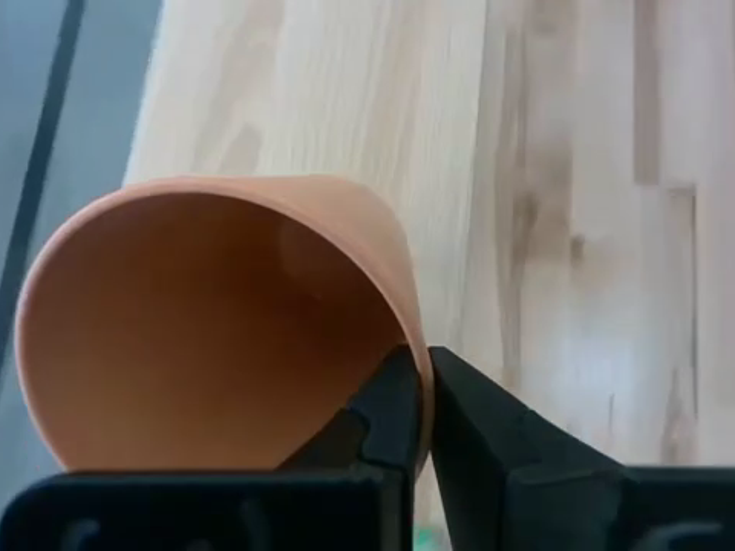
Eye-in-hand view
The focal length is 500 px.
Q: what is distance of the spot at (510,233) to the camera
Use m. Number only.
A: 0.387
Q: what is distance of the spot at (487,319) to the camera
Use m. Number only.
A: 0.377
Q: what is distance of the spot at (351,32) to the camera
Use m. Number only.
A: 0.280
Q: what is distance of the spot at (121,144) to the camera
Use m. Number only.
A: 1.547
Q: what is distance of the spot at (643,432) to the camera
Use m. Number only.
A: 0.339
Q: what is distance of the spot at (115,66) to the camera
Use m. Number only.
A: 1.610
